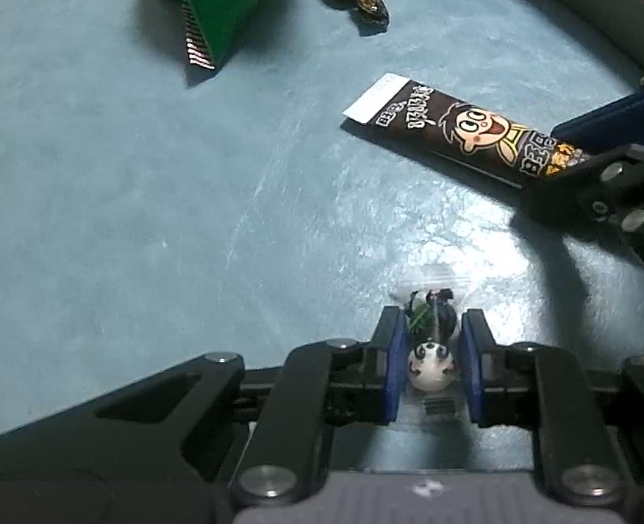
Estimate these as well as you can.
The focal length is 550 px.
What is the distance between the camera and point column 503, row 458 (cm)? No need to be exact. Somewhere near 15 centimeters.
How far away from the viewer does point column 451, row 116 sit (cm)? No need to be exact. Point column 451, row 116 sits about 19 centimeters away.
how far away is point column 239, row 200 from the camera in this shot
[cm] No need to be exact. It's 20 centimeters away.
